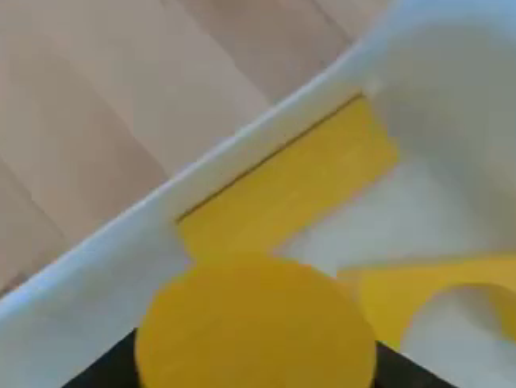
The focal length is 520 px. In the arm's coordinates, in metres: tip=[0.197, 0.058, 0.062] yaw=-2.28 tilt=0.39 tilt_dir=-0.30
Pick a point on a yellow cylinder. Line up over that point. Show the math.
Yellow cylinder: pixel (256, 339)
Where the gripper would land: (239, 335)
Error right in the image ≈ 0.005 m
Error up in the image ≈ 0.007 m
Image right, in the arm's axes = (cos(yaw), sin(yaw)) = (cos(-2.28), sin(-2.28)) = (-0.651, -0.759)
Image up, in the arm's axes = (-sin(yaw), cos(yaw)) = (0.759, -0.651)
Move = error right × image right + error up × image up = 0.005 × (-0.651, -0.759) + 0.007 × (0.759, -0.651) = (0.002, -0.008) m
New position = tip + move = (0.197, 0.058) + (0.002, -0.008) = (0.199, 0.050) m
Distance to move = √(0.002² + (-0.008)²) = 0.008 m
Lined up before moving (within 0.02 m)? 0.008 < 0.02, so yes
